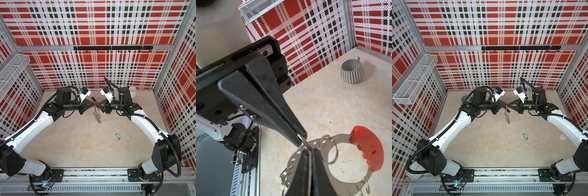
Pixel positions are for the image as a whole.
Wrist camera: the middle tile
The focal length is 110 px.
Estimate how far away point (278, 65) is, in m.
0.142
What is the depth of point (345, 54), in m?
0.702
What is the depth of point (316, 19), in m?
0.618
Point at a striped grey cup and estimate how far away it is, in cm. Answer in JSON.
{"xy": [351, 72], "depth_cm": 46.8}
